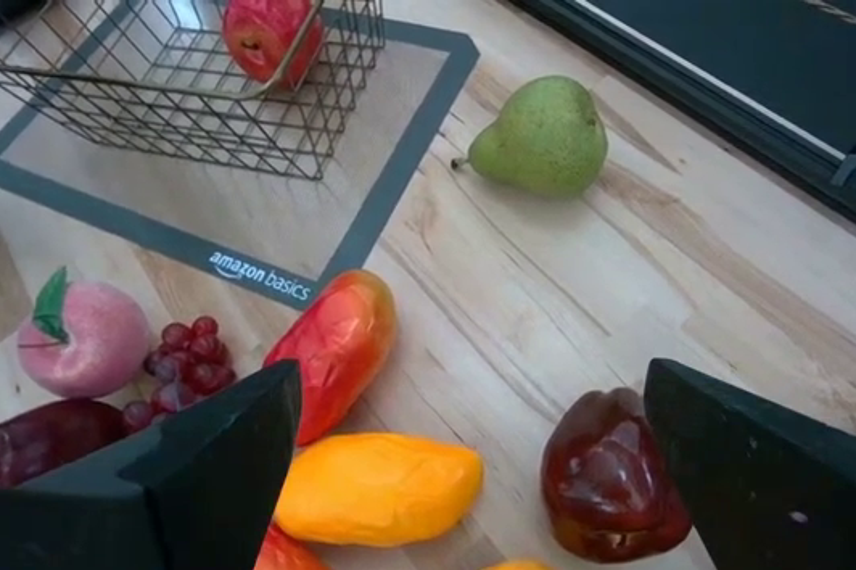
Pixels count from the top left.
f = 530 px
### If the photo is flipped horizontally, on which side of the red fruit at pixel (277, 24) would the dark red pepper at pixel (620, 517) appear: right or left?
Left

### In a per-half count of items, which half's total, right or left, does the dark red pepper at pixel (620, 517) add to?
Right

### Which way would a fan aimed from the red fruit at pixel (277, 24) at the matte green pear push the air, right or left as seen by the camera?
Right

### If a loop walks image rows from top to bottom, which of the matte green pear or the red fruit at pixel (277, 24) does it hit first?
The red fruit

